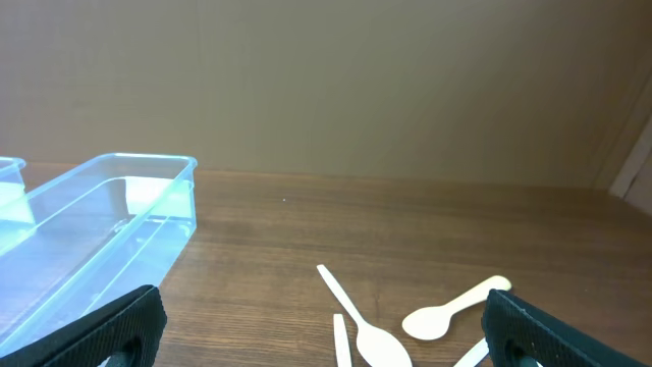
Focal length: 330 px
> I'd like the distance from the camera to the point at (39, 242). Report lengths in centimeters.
40.5 centimeters.
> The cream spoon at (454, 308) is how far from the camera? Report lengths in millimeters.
343 millimeters.
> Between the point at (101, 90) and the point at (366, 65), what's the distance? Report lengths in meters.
0.470 meters.
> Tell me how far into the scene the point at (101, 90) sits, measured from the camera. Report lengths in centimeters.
58.5 centimeters.
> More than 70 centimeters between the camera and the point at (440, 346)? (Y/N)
N.
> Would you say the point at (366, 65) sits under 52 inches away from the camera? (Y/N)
Y.
